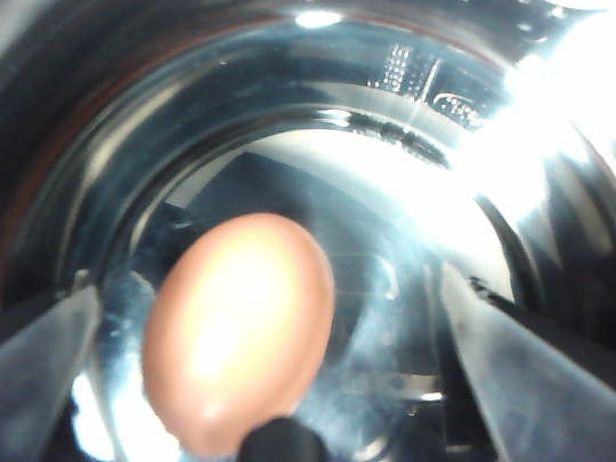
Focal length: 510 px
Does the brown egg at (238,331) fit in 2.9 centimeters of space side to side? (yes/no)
No.
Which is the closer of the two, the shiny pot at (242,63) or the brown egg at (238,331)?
The brown egg.
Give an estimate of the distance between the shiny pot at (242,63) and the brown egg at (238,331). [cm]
7.3 centimeters.
